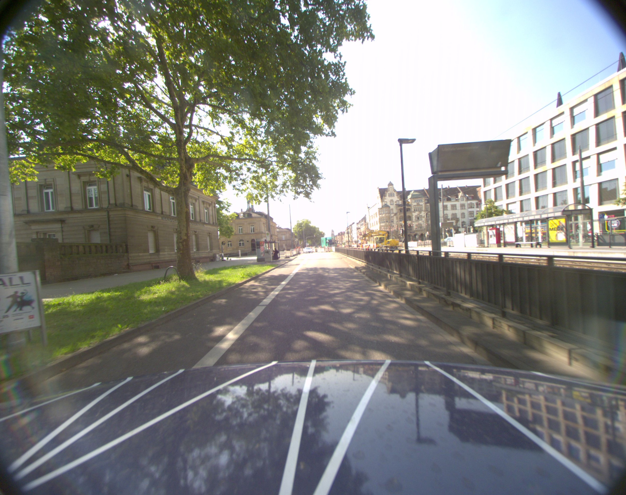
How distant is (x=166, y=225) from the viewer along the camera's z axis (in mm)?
22184

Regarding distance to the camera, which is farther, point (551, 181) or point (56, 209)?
point (551, 181)

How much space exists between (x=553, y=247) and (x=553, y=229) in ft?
4.41

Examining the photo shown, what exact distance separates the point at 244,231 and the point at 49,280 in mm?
49033

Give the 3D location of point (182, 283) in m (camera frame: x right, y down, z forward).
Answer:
(-6.23, 1.60, 10.38)

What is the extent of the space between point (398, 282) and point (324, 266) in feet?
30.3

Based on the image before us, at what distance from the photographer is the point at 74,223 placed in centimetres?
1763

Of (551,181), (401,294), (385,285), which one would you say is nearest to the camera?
(401,294)

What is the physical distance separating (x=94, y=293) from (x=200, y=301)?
666cm

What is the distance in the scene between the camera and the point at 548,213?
15.1 m

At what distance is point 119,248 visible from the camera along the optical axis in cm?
1717

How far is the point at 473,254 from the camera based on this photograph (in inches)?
749

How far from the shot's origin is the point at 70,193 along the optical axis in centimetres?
1770

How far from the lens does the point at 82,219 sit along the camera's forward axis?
57.8 ft

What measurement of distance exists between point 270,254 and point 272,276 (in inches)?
493

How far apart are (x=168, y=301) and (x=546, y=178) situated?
51.1 metres

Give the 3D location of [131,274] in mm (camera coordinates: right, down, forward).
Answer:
(-14271, 1912, 17195)

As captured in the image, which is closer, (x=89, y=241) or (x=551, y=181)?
(x=89, y=241)

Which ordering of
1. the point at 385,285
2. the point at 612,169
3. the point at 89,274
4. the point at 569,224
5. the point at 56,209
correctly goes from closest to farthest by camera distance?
the point at 385,285
the point at 89,274
the point at 569,224
the point at 56,209
the point at 612,169

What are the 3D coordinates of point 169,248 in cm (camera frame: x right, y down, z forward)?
(-1472, -11, 2230)

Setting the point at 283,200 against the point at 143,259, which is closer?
the point at 283,200

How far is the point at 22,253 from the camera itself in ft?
37.9

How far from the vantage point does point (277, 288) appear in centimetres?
903
